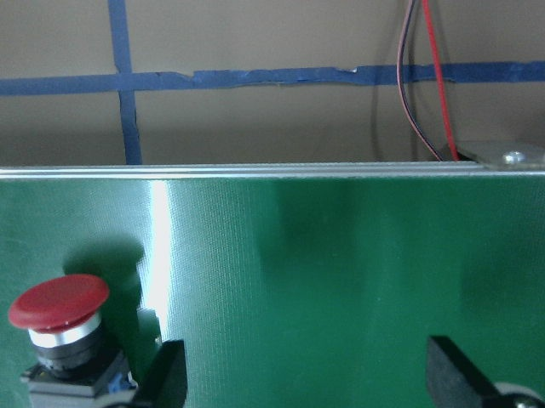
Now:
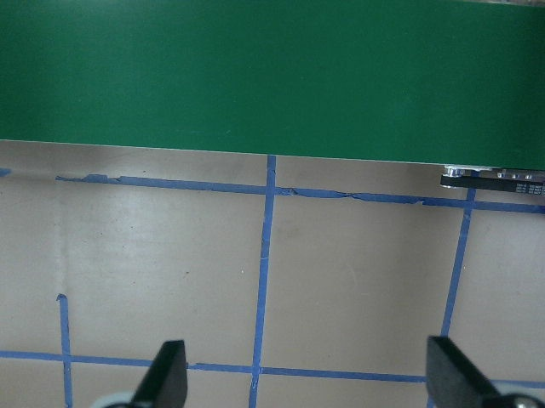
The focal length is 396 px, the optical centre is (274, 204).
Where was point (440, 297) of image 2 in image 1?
out of view
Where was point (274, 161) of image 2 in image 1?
hidden
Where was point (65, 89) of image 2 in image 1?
out of view
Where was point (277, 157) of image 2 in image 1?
hidden
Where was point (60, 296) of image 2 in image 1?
out of view
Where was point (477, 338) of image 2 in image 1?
out of view
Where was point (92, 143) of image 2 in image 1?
out of view
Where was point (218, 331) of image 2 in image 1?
out of view
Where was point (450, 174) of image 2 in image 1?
out of view
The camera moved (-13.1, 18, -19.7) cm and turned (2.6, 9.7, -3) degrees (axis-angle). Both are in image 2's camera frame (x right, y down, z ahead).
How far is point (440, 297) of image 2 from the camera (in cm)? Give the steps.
Same point in image 1: out of view, so can't triangulate
Depth by eye ≈ 50.0 cm
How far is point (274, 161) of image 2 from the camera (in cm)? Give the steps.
Same point in image 1: hidden, so can't triangulate
Depth by eye ≈ 45.9 cm
